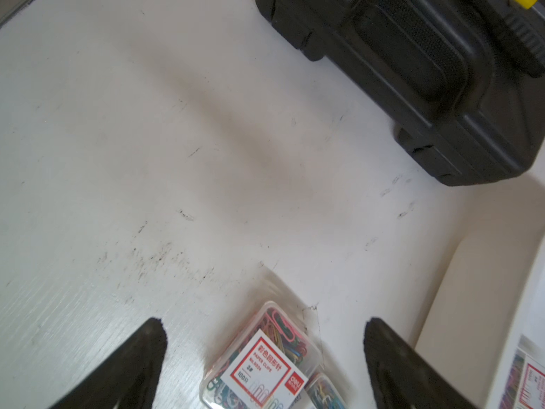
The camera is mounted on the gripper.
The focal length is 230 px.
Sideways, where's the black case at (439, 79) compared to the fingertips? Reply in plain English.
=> It comes to 13.2 cm to the right.
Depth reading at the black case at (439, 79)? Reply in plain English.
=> Looks like 17.7 cm.
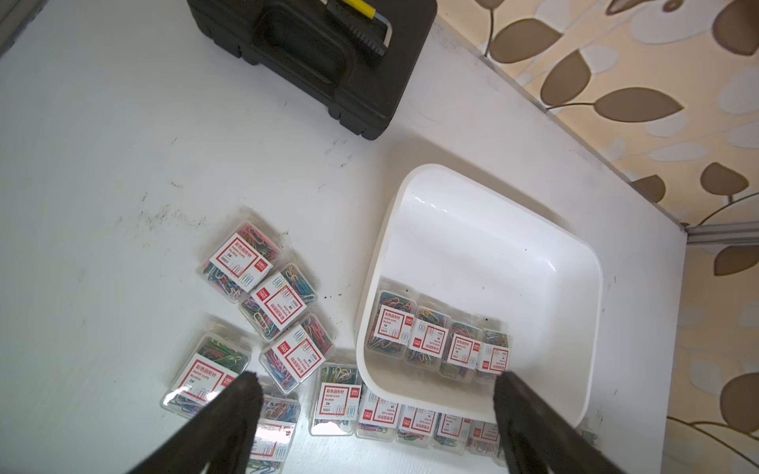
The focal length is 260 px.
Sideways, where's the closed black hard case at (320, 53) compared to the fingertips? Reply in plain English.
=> It comes to 6.6 cm to the left.
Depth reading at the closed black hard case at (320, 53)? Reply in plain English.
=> Looks like 30.1 cm.
